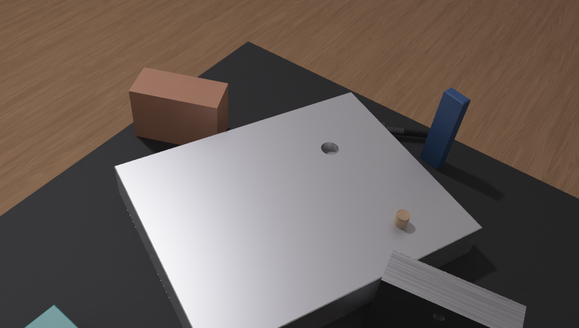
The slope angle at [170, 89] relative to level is 0°.
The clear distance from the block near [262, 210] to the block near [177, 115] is 0.3 in.
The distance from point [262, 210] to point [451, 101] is 5.8 in.
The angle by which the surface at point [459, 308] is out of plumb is 90°.
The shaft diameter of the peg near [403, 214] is 0.3 in.
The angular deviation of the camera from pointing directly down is 44°.
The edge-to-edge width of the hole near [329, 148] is 0.5 in.
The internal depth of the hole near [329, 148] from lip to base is 0.3 in.
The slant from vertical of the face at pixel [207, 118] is 0°.
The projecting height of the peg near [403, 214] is 0.3 in.
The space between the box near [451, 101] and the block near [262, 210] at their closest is 1.0 in.
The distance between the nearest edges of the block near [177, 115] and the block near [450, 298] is 6.2 in.
